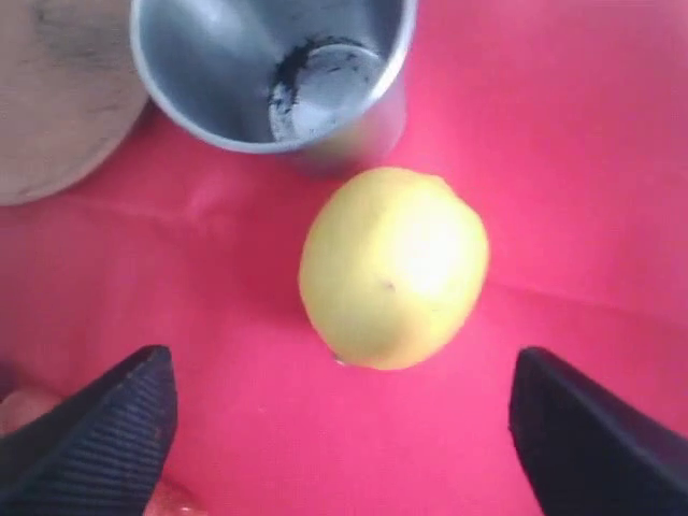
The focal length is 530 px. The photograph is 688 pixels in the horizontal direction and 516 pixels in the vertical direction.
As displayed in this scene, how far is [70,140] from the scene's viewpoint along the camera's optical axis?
22.6 centimetres

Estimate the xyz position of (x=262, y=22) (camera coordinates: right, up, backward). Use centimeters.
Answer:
(-2.9, 7.8, -19.3)

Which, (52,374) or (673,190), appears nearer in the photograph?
(673,190)

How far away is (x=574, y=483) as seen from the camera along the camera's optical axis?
3.28 inches

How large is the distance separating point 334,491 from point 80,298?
130 millimetres

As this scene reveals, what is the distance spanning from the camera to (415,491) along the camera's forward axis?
189 mm

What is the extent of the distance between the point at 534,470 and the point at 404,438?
99mm

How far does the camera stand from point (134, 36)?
0.144m

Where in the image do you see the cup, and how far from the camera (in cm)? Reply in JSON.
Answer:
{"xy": [281, 65], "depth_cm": 21.7}

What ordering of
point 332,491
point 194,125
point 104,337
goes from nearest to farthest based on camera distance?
point 194,125 < point 332,491 < point 104,337

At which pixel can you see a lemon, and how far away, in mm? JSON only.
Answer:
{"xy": [392, 263], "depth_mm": 147}

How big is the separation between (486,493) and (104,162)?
0.198 metres

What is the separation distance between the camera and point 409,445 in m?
0.191

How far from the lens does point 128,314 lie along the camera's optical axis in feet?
0.720

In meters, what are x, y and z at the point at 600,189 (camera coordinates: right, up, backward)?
(0.090, 0.016, -0.185)

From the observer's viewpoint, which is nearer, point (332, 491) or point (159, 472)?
point (159, 472)

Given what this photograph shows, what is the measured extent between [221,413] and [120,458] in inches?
5.09

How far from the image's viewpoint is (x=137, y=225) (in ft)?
0.731

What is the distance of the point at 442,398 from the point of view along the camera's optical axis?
0.624 feet
